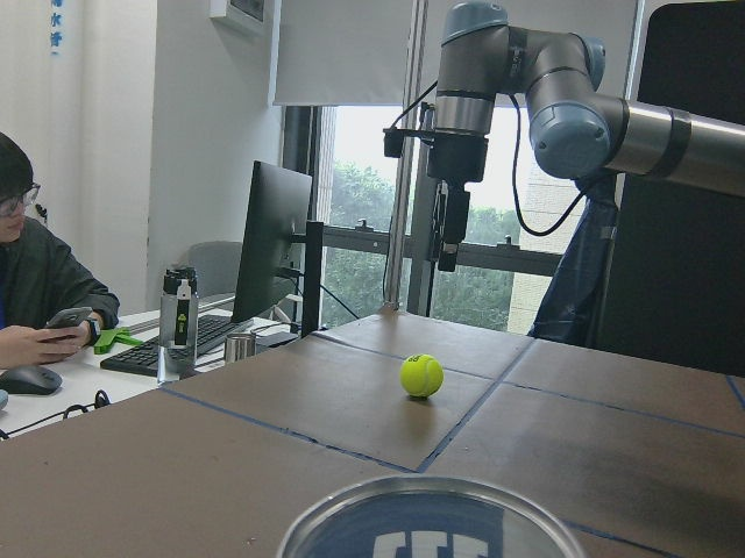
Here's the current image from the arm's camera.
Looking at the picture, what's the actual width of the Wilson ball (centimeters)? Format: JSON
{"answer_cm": 6.5}
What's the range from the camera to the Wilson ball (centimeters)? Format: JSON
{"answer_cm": 81.0}
